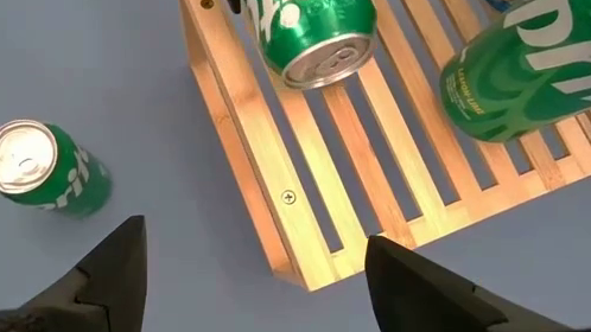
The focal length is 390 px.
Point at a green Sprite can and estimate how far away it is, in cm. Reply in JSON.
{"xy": [43, 172], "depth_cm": 26.6}
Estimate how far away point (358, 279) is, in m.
0.381
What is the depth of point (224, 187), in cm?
39.1
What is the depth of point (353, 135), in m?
0.241
